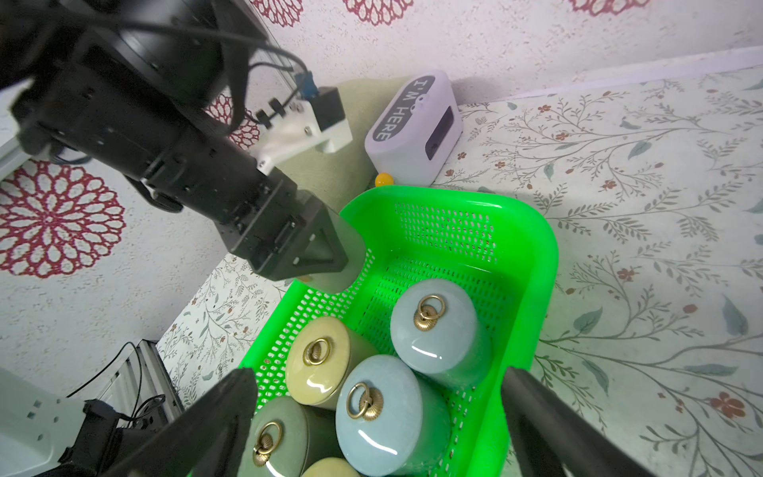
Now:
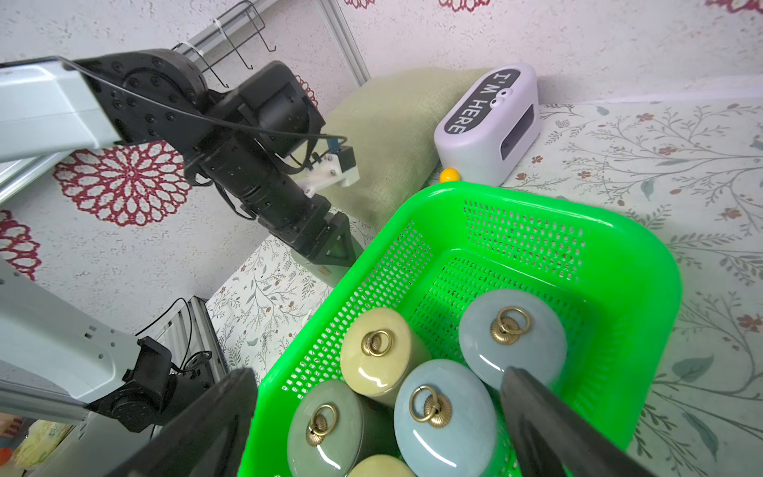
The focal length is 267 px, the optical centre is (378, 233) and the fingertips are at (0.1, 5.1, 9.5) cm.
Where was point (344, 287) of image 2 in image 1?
[287, 303]
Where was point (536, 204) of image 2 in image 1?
[453, 198]
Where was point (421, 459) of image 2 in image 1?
[360, 453]
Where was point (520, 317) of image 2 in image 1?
[437, 303]
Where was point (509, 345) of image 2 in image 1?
[429, 330]
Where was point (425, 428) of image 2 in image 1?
[360, 423]
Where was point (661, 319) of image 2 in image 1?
[544, 285]
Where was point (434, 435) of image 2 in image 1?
[368, 427]
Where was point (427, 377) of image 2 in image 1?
[361, 375]
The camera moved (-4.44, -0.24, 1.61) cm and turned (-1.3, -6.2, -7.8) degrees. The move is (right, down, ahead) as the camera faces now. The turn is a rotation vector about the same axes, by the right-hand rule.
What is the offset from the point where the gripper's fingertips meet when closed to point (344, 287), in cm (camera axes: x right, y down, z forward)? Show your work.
In image 1: (287, 303)
Lens distortion: small
Without the rotation = (287, 303) rotated by (1.3, 6.2, 7.8) degrees = (311, 284)
Parallax in x = 311 - 344 = -33 px
Pixels from centre = 311 - 378 = -67 px
Depth = (focal length × move right - pixels from centre × move ahead) / parallax = (267 × (-4.44) - (-67) × 1.61) / (-33) = (-1185.48 - (-107.87)) / (-33) = -1077.61 / (-33) = 32.7 cm
Right of the camera ≈ -4.1 cm
Down from the camera ≈ 6.2 cm
Offset = (right, down, depth) - fingertips = (-4.1, 6.2, 32.7) - (0.1, 5.1, 9.5) = (-4.2, 1.1, 23.2) cm
If I closed now, would that point be between the fingertips? no
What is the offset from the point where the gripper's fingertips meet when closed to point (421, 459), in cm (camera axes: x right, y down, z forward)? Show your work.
In image 1: (360, 453)
Lens distortion: small
Without the rotation = (360, 453) rotated by (1.3, 6.2, 7.8) degrees = (360, 439)
Parallax in x = 360 - 421 = -61 px
Pixels from centre = 360 - 378 = -18 px
Depth = (focal length × move right - pixels from centre × move ahead) / parallax = (267 × (-4.44) - (-18) × 1.61) / (-61) = (-1185.48 - (-28.98)) / (-61) = -1156.5 / (-61) = 19.0 cm
Right of the camera ≈ 3.1 cm
Down from the camera ≈ 15.0 cm
Offset = (right, down, depth) - fingertips = (3.1, 15.0, 19.0) - (0.1, 5.1, 9.5) = (3.0, 9.9, 9.5) cm
If I closed now, would that point be between the fingertips? no
